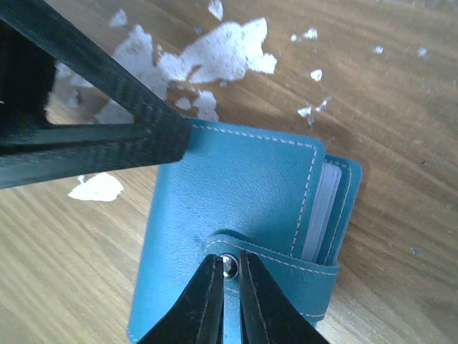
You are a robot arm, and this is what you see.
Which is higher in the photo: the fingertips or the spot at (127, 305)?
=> The fingertips.
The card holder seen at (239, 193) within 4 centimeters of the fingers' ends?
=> Yes.
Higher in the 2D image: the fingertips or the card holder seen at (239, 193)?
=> The card holder seen at (239, 193).
